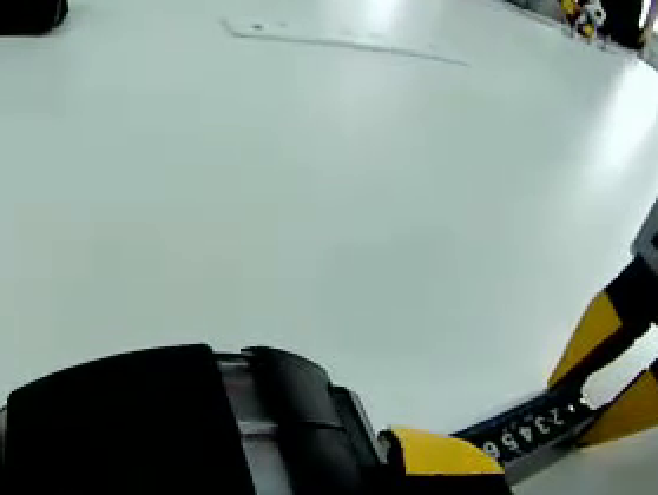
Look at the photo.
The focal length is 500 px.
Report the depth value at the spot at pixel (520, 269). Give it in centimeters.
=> 27.9 cm
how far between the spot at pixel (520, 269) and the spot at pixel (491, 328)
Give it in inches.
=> 2.4 in
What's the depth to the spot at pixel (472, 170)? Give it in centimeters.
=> 35.6 cm
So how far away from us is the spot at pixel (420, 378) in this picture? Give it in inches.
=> 7.9 in
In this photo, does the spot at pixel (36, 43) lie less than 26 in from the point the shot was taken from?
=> Yes
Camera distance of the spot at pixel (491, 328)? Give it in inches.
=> 9.3 in
